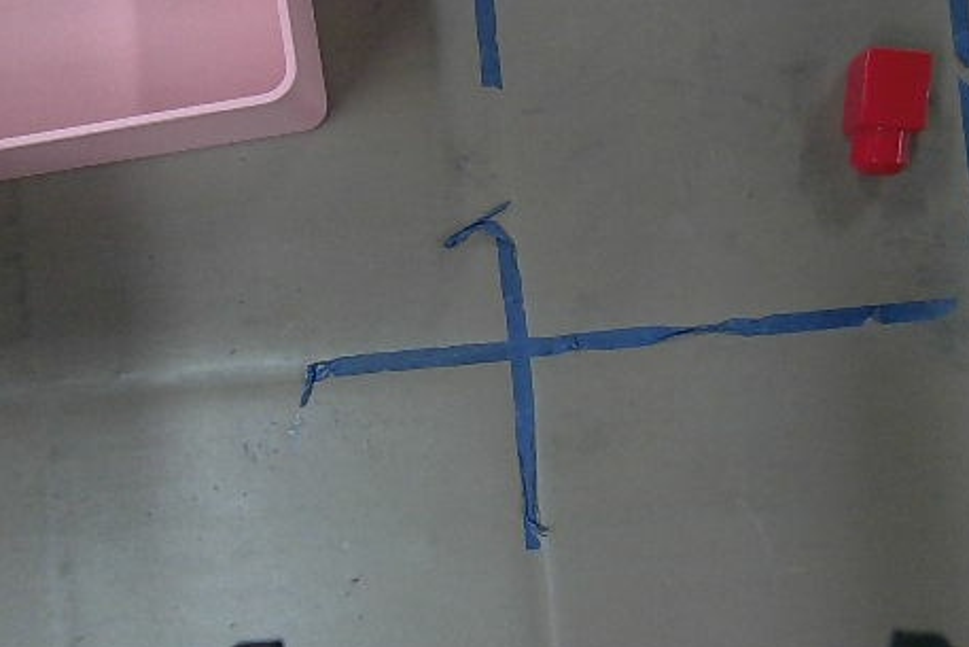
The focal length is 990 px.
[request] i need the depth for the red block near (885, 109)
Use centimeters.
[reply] 46.4 centimeters.
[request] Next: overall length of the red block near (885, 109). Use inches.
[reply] 2.3 inches.
